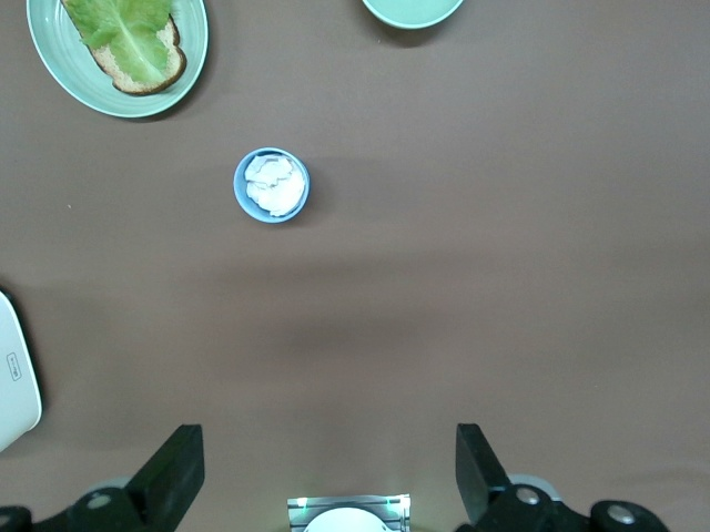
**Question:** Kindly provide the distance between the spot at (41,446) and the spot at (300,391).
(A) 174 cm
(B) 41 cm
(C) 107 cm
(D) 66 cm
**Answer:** (B)

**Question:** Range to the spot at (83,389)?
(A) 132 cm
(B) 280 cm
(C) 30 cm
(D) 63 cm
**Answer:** (D)

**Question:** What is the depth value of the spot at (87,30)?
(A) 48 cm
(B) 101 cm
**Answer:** (A)

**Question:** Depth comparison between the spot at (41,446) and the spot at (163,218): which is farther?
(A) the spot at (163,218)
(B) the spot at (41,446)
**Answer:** (B)

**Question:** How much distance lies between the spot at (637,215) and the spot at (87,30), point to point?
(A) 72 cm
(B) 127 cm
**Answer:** (A)

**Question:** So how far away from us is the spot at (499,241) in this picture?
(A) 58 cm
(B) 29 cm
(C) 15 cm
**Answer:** (A)

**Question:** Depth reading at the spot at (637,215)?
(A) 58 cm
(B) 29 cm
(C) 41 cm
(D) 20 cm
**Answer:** (A)

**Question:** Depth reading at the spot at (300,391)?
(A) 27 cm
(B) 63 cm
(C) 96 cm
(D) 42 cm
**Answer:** (B)

